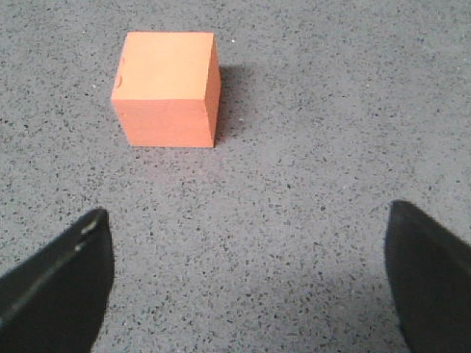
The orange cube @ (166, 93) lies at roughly 30.1cm from the camera.
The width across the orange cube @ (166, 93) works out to 7.7cm.
